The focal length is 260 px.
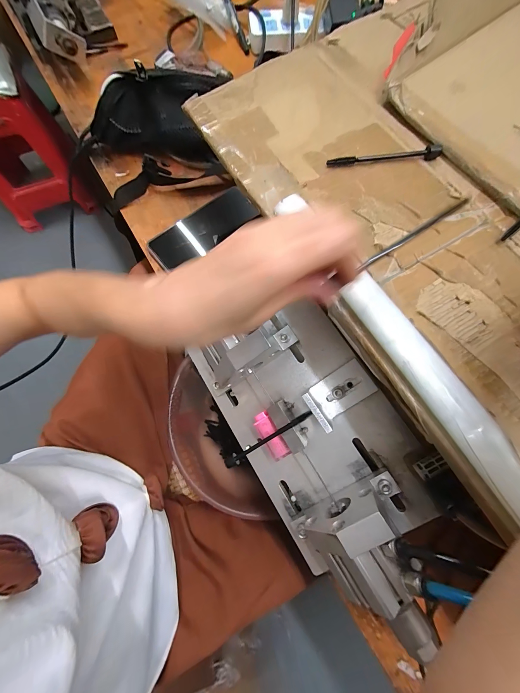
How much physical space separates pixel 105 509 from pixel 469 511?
372mm

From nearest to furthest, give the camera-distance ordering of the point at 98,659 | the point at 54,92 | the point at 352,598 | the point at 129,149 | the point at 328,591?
1. the point at 352,598
2. the point at 98,659
3. the point at 129,149
4. the point at 54,92
5. the point at 328,591

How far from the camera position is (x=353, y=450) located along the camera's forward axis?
26.3cm

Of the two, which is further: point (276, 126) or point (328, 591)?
point (328, 591)

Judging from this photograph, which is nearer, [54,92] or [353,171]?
[353,171]

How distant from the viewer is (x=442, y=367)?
172 millimetres

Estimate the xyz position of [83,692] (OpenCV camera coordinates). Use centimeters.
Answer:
(-16.3, 32.0, 24.3)

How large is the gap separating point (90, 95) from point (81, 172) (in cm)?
92.9

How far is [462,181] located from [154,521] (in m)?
0.51

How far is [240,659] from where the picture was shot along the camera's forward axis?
21.01 inches

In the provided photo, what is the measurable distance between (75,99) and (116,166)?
0.20 m

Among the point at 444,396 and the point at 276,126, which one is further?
the point at 276,126

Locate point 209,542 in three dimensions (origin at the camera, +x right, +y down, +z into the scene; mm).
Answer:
(-83, 320, 428)

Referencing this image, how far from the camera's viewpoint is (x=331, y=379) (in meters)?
0.27

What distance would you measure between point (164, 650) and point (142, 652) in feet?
0.12

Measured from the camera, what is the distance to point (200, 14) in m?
0.49

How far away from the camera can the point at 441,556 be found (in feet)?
0.57

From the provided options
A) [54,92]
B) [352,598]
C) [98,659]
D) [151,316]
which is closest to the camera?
[151,316]

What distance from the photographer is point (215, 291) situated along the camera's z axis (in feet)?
0.45

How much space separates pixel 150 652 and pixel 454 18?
0.72m

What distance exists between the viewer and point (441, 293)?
0.20m

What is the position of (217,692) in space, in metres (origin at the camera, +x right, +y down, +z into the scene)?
(-0.074, 0.602, 0.456)

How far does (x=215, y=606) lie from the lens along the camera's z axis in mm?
367
